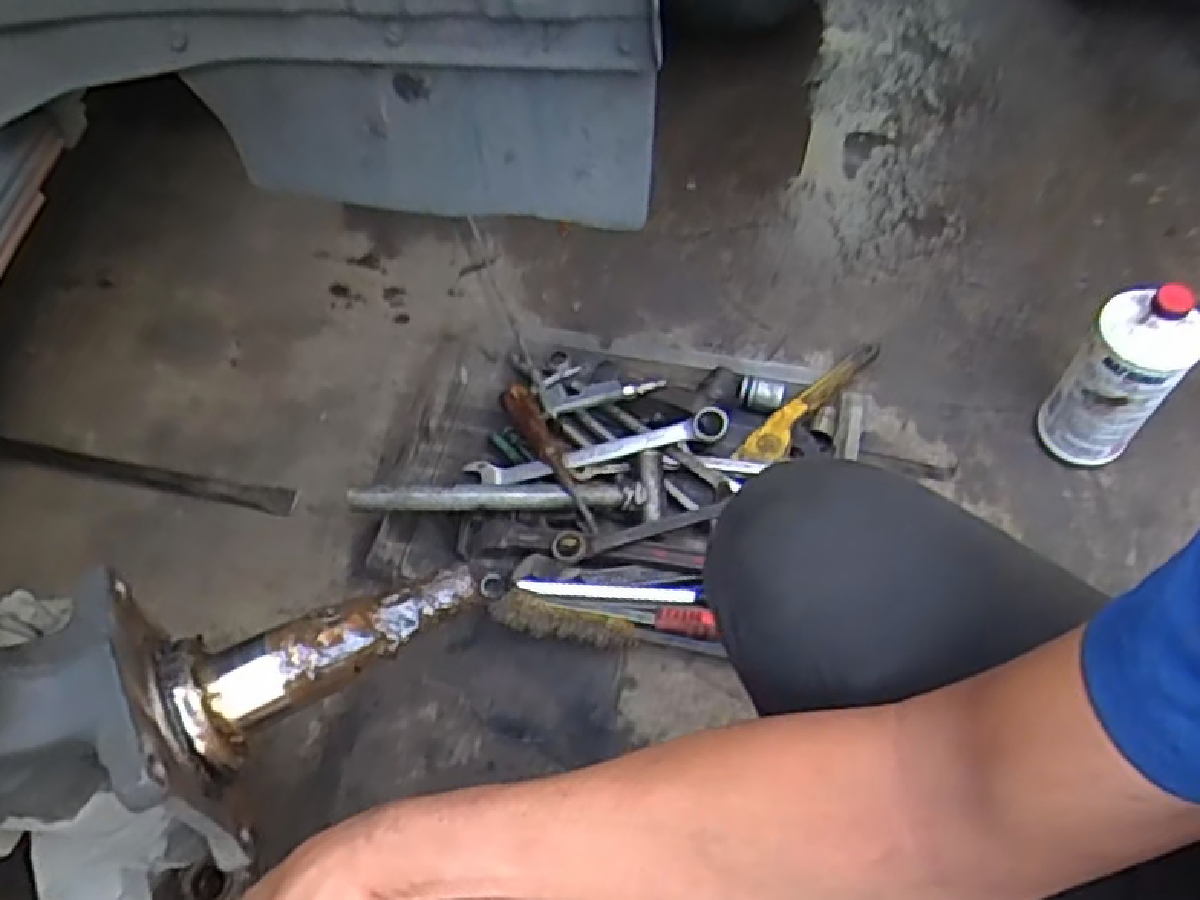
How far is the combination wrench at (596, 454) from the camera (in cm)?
95.3
